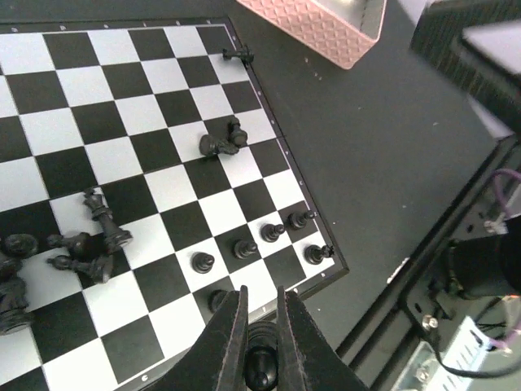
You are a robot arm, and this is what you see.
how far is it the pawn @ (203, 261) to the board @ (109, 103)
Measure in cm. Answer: That's roughly 14.1 centimetres.
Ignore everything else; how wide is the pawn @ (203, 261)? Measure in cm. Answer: Around 1.5 centimetres across.
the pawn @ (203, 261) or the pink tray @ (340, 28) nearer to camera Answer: It looks like the pawn is nearer.
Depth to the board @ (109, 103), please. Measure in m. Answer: Approximately 0.244 metres.
